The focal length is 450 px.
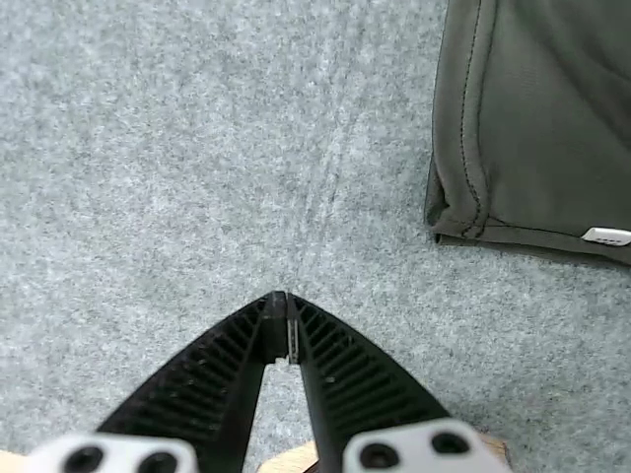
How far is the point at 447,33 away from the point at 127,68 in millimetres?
133

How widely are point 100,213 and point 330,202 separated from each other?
10.7cm

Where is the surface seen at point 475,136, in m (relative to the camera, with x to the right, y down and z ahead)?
(0.071, -0.040, 0.188)

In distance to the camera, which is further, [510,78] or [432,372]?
[432,372]

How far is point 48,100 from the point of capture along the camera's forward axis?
19.7cm

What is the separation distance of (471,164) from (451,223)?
1.05 inches

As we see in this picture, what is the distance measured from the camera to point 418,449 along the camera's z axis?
0.072 meters

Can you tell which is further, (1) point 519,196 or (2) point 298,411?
(2) point 298,411

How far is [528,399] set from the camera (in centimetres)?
21.4

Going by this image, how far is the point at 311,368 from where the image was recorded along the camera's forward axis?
0.101m

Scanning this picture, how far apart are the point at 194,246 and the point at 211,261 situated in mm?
10

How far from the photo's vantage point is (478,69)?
182 mm

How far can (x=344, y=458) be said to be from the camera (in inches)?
2.93

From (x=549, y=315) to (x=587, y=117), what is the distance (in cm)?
8.8

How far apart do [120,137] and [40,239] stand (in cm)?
6.5

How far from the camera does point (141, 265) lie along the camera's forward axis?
8.41 inches

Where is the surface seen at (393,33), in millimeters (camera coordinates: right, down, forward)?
(36, -80, 181)

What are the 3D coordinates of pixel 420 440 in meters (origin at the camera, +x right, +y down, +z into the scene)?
(0.019, 0.035, 0.074)

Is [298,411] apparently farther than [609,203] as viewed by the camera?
Yes

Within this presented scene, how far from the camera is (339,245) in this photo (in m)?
0.203

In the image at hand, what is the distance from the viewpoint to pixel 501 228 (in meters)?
0.195
